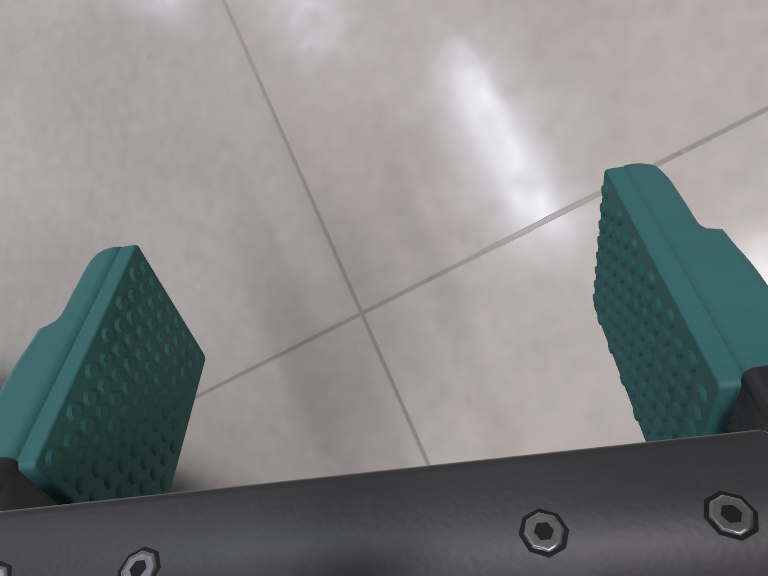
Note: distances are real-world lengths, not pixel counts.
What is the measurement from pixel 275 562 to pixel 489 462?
25 millimetres

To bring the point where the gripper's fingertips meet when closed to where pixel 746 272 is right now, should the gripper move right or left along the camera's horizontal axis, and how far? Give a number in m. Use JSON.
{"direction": "right", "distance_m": 0.055}

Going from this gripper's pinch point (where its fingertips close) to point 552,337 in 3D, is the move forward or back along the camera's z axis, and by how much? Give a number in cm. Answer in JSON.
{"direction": "forward", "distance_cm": 27.8}

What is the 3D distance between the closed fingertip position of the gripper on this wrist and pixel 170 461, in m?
0.059

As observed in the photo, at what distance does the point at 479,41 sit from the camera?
431 millimetres

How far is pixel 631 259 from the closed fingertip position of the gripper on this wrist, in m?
0.053

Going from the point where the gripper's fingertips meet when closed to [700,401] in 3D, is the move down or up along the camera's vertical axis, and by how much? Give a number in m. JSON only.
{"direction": "down", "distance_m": 0.018}

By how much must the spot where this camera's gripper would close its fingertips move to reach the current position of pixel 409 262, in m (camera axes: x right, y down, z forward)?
(0.021, -0.016, 0.314)

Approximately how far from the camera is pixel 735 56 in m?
0.376

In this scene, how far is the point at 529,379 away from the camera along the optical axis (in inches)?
16.30

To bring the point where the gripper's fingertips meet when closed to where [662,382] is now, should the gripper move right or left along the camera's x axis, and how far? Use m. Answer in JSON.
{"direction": "right", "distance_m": 0.047}

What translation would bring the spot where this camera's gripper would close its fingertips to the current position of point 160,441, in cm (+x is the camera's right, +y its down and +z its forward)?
(-4.5, 3.4, -0.9)

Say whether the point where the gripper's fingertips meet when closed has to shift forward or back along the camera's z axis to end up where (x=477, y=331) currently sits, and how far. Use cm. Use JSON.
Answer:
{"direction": "forward", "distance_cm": 29.5}

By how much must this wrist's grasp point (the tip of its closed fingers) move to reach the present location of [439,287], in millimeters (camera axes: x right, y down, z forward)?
(42, 2, 306)

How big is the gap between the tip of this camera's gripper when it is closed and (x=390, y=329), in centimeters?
31.9

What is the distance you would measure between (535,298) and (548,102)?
0.451ft

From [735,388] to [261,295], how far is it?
43.6 cm

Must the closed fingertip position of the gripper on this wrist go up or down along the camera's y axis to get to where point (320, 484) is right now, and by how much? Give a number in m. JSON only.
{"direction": "down", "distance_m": 0.025}

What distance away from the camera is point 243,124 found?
49.6cm

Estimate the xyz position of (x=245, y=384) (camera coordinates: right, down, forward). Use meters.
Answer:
(-0.115, 0.080, 0.490)
